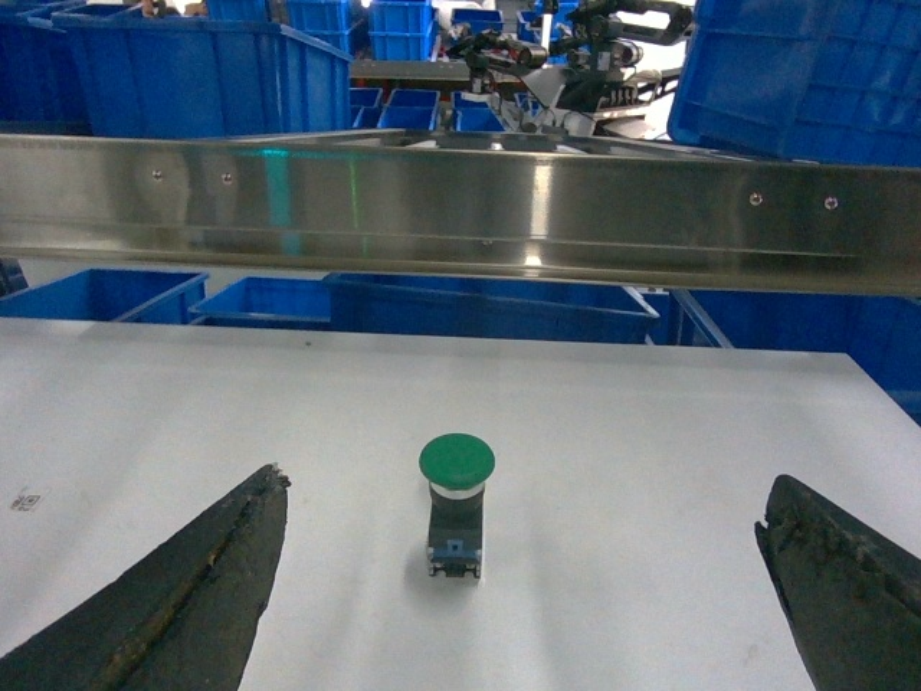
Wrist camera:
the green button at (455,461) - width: 3.7 cm
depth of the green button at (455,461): 29.0 cm
